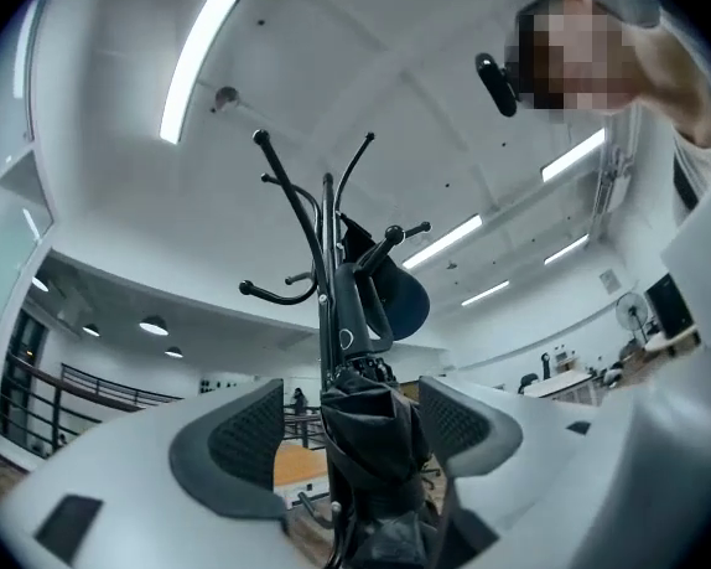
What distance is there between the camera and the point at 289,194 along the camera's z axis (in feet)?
0.782

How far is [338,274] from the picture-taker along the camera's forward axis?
23.7cm

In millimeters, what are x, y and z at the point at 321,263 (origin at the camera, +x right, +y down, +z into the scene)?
(-49, -31, 266)

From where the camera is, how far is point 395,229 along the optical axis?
0.197 meters

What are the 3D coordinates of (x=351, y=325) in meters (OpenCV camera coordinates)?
(-0.005, 0.043, 0.193)

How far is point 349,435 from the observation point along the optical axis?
9.4 cm

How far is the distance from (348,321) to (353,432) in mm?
113

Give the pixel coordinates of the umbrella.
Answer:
(373, 467)

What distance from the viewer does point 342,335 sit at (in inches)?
7.53

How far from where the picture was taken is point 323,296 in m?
0.247

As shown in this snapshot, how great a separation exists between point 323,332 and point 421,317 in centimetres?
16.8

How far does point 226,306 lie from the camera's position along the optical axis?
6.523ft

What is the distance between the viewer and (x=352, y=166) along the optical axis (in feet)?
1.289
